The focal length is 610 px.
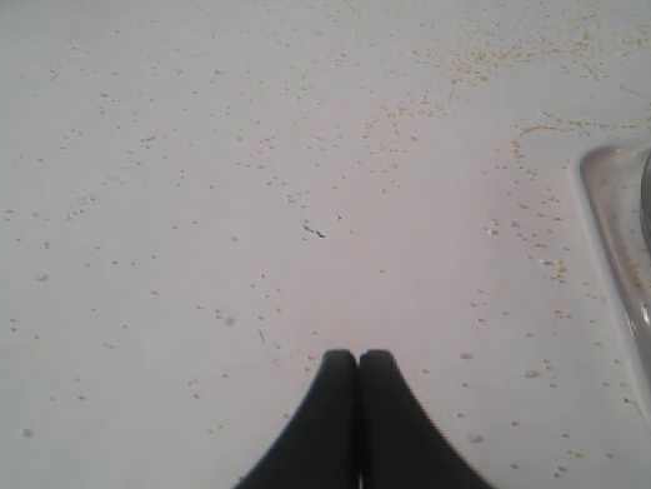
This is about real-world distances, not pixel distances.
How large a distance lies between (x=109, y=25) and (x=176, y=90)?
0.124 metres

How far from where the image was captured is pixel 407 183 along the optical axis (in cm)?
34.6

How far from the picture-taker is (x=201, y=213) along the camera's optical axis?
1.113 ft

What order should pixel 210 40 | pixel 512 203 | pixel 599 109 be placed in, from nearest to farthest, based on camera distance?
pixel 512 203
pixel 599 109
pixel 210 40

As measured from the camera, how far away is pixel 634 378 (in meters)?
0.250

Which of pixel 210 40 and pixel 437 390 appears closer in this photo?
pixel 437 390

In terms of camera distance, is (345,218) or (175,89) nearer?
(345,218)

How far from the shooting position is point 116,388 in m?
0.265

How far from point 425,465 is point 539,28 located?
0.450 metres

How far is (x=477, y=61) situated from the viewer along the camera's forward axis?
43.1cm

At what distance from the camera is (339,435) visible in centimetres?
8.5

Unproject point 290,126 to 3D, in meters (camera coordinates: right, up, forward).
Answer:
(-0.022, 0.075, 0.392)

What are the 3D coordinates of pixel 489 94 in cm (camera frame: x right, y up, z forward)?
(10.8, 9.9, 40.2)

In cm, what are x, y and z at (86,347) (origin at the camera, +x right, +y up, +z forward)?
(-10.6, -4.5, 28.1)

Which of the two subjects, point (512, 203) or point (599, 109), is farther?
point (599, 109)

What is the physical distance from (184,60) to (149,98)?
0.051 metres

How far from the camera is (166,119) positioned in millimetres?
406

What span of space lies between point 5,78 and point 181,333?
287 mm

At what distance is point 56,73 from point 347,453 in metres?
0.449

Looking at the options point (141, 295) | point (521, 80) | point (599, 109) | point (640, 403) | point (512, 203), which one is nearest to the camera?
point (640, 403)

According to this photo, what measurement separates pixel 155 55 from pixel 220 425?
0.315m

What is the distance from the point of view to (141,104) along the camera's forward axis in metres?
0.420

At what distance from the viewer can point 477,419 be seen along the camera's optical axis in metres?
0.244
